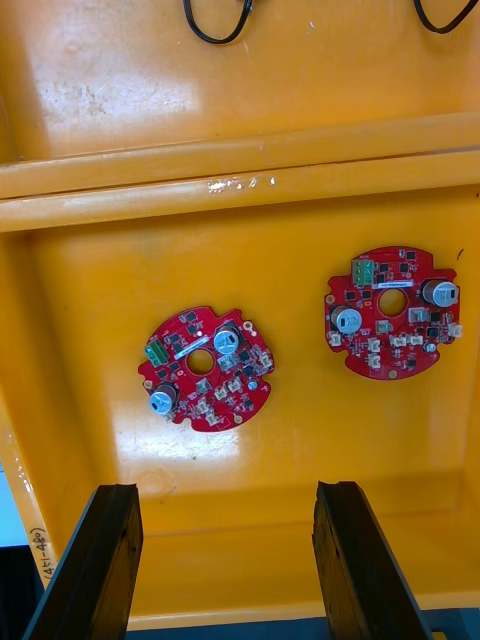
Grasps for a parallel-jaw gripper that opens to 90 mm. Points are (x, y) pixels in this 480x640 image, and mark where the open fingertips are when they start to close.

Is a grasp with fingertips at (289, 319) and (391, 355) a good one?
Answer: No

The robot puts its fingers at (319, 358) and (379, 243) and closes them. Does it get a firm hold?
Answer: Yes

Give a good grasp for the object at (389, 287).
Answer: [[387, 381], [430, 264]]

